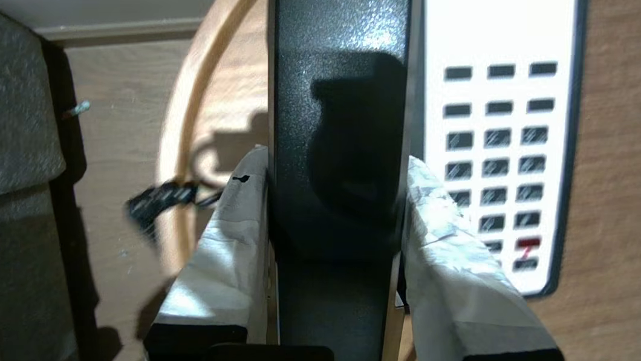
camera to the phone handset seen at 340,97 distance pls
11.1 centimeters.
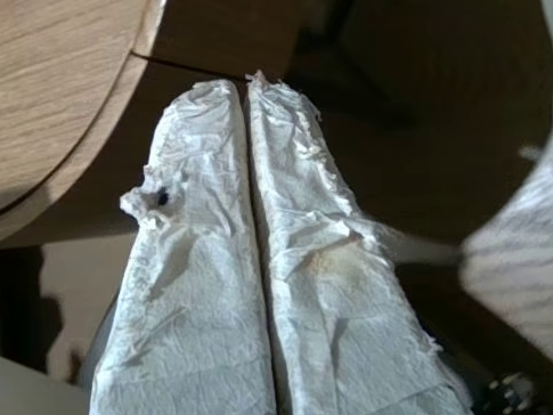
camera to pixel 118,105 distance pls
38.1 centimeters.
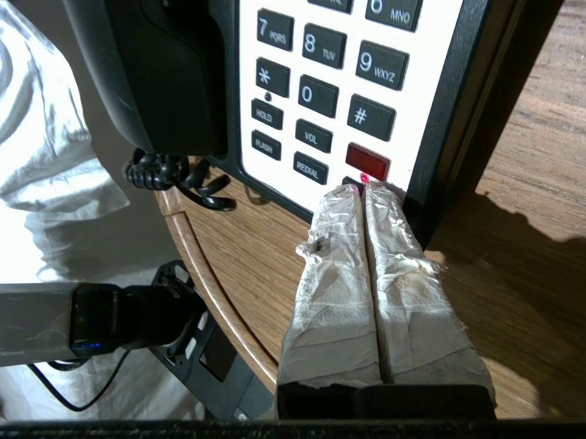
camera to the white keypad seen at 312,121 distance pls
13.5 centimeters.
